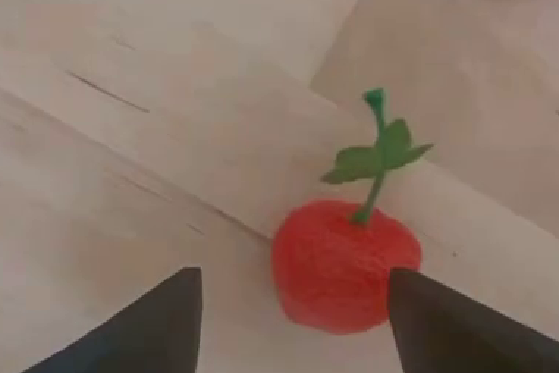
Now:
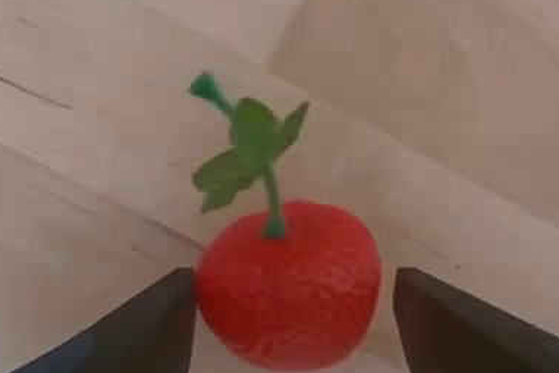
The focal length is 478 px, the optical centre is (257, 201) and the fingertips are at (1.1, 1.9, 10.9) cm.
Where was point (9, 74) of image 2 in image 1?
[100, 82]
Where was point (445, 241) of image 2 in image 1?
[443, 232]
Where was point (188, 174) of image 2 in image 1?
[240, 168]
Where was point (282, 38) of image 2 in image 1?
[321, 60]
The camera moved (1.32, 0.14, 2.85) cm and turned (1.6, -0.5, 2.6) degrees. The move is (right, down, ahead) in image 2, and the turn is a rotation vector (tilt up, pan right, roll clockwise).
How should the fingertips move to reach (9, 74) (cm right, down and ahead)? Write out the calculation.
In image 1: (100, 82)
Lens distortion: small
Corrected for the turn = (100, 82) rotated by (-1.6, 0.5, -2.6) degrees = (101, 103)
Parallax in x = 101 - 9 = 92 px
Pixels from centre = 101 - 257 = -156 px
Depth = (focal length * move right - pixels from centre * move ahead) / parallax = (478 * 1.32 - (-156) * 2.85) / 92 = (630.96 - (-444.6)) / 92 = 1075.56 / 92 = 11.7 cm
Right of the camera = (x - centre x) * depth / focal length = (9 - 257) * 11.7 / 478 = -6.1 cm
Down from the camera = (y - centre y) * depth / focal length = (74 - 201) * 11.7 / 478 = -3.1 cm
Offset = (right, down, depth) - fingertips = (-6.1, -3.1, 11.7) - (1.1, 1.9, 10.9) = (-7.2, -5.0, 0.8) cm
Between the fingers? no
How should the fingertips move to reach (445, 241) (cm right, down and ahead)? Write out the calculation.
In image 1: (443, 232)
Lens distortion: small
Corrected for the turn = (443, 232) rotated by (-1.6, 0.5, -2.6) degrees = (450, 237)
Parallax in x = 450 - 445 = 5 px, too small to triangulate
Depth ≈ 12.8 cm
Right of the camera = (x - centre x) * depth / focal length = (445 - 257) * 12.8 / 478 = 5.0 cm
Down from the camera = (y - centre y) * depth / focal length = (241 - 201) * 12.8 / 478 = 1.1 cm
Offset = (right, down, depth) - fingertips = (5.0, 1.1, 12.8) - (1.1, 1.9, 10.9) = (3.9, -0.8, 1.9) cm
Between the fingers? no
